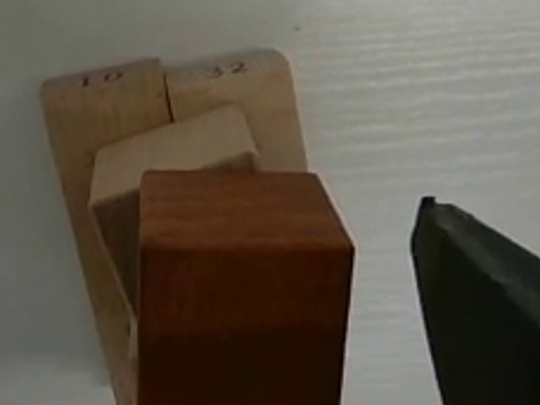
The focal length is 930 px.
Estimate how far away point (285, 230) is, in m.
0.131
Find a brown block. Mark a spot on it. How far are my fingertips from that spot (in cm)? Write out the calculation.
Where the fingertips would meet: at (175, 221), depth ≈ 14.9 cm
Brown block: at (247, 256), depth ≈ 12.7 cm
Ahead = object depth - fingertip depth = 12.7 - 14.9 = -2.2 cm
Right of the fingertips ≈ 1.1 cm
Down from the fingertips ≈ 0.2 cm
Distance = √(ahead² + right² + down²) = √((-2.2)² + 1.1² + 0.2²) = 2.5 cm
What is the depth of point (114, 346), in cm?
20.1
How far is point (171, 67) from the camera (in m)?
0.193
